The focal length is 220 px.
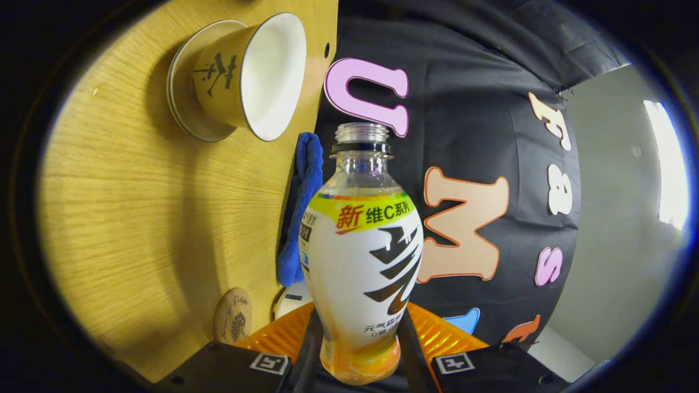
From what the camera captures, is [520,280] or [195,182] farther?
[520,280]

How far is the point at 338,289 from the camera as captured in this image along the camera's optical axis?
8.1 centimetres

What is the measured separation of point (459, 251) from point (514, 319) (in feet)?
1.665

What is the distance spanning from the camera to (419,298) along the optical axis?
1.882ft

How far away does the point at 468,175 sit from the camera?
0.622 metres

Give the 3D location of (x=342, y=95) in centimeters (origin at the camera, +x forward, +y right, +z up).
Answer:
(65.6, -3.0, 38.6)

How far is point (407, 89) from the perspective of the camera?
2.236 feet

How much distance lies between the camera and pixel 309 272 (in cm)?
8.9

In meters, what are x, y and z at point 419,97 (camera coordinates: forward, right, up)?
(0.676, 0.245, 0.410)

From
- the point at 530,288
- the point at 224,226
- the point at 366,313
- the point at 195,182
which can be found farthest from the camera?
the point at 530,288

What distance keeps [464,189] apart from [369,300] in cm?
64.8

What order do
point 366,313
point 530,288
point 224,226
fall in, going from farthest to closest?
1. point 530,288
2. point 224,226
3. point 366,313

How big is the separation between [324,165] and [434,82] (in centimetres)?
57.5

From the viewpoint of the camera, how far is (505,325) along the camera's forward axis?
551 millimetres

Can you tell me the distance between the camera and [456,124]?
65.7 centimetres

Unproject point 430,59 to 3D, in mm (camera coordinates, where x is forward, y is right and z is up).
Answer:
(686, 322, 657)

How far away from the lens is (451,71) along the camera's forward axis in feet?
2.273

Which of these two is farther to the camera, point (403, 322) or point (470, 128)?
point (470, 128)

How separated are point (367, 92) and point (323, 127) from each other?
0.218 m

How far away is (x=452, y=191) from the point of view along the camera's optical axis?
2.023 feet

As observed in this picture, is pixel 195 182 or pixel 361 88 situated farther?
pixel 361 88

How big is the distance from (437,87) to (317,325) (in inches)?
34.81

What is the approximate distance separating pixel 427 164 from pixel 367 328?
61.3 cm
